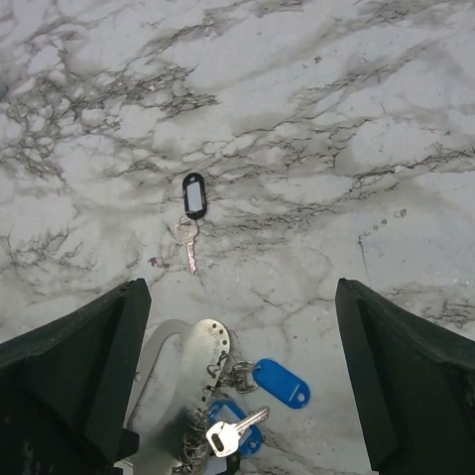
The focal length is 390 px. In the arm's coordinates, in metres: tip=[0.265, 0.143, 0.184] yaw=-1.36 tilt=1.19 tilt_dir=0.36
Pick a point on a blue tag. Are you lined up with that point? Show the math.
Blue tag: pixel (282, 383)
Going straight down, the gripper lands at: (329, 323)
Offset right in the picture ≈ -0.040 m
Offset up in the picture ≈ -0.044 m
Picture right, in the arm's axes = (cos(yaw), sin(yaw)) = (cos(-1.36), sin(-1.36)) = (0.209, -0.978)
Picture up, in the arm's axes = (-sin(yaw), cos(yaw)) = (0.978, 0.209)
Move = offset right × picture right + offset up × picture up = -0.040 × (0.209, -0.978) + (-0.044) × (0.978, 0.209) = (-0.051, 0.030) m
Goal = tip + move = (0.265, 0.143) + (-0.051, 0.030) = (0.214, 0.173) m
Length of the move = √((-0.051)² + 0.030²) = 0.059 m
Lined up (within 0.02 m)? 0.059 ≥ 0.02, so no
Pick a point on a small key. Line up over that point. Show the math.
Small key: pixel (224, 435)
Going straight down, the gripper lands at: (329, 323)
Offset right in the picture ≈ -0.086 m
Offset up in the picture ≈ -0.082 m
Picture right, in the arm's axes = (cos(yaw), sin(yaw)) = (cos(-1.36), sin(-1.36)) = (0.209, -0.978)
Picture up, in the arm's axes = (-sin(yaw), cos(yaw)) = (0.978, 0.209)
Move = offset right × picture right + offset up × picture up = -0.086 × (0.209, -0.978) + (-0.082) × (0.978, 0.209) = (-0.098, 0.067) m
Goal = tip + move = (0.265, 0.143) + (-0.098, 0.067) = (0.167, 0.210) m
Length of the move = √((-0.098)² + 0.067²) = 0.119 m
Lined up before the move (within 0.02 m)? 0.119 ≥ 0.02, so no
